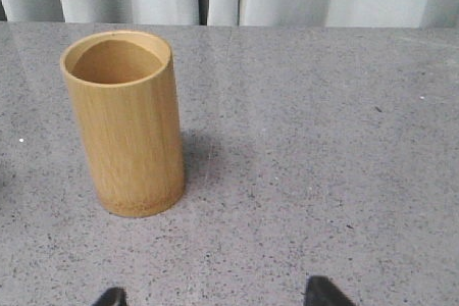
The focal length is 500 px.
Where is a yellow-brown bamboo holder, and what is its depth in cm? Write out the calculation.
Location: (118, 71)
Edges: (113, 32), (133, 216)
Span in the image = √((133 - 113)² + (216 - 32)²) = 185 px
Actual span ≈ 14.6 cm
Distance from the camera = focal length · actual span / span in the image = 500 · 14.6 / 185 = 39.5 cm
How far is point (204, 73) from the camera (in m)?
0.585
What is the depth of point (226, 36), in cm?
65.1
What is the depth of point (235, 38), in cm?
64.8
